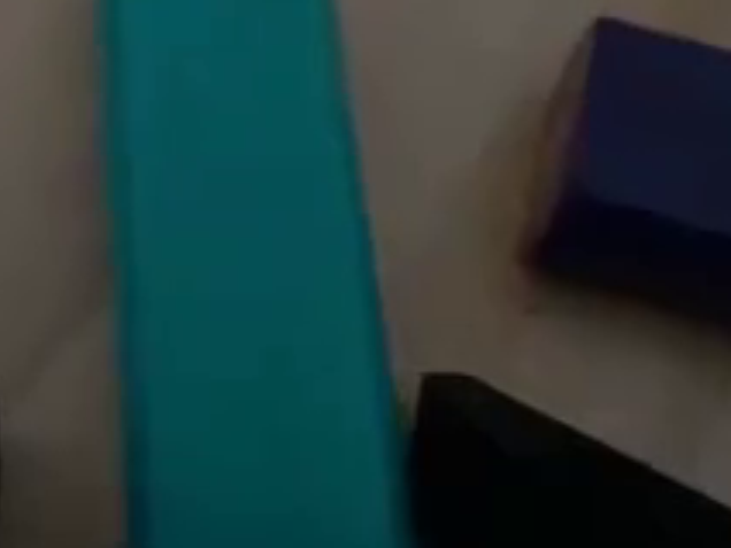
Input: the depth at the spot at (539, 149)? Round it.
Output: 13cm
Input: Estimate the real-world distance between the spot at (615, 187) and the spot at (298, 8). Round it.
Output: 3cm
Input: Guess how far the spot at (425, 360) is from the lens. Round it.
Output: 12cm
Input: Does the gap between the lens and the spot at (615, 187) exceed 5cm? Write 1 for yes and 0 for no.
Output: 1
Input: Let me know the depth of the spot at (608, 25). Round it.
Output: 12cm
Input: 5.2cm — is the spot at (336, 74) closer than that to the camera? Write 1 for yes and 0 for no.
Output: 0
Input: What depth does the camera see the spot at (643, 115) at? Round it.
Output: 11cm
